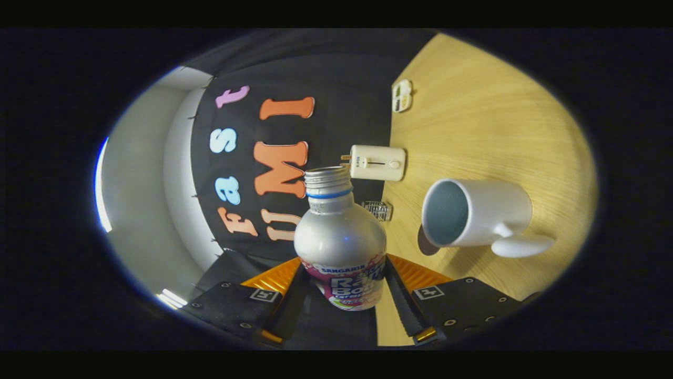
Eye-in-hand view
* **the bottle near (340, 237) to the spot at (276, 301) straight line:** 0.055 metres.
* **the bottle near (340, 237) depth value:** 0.097 metres.
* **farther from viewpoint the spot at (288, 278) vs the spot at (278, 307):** The spot at (288, 278).
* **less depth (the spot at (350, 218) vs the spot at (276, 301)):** The spot at (276, 301).
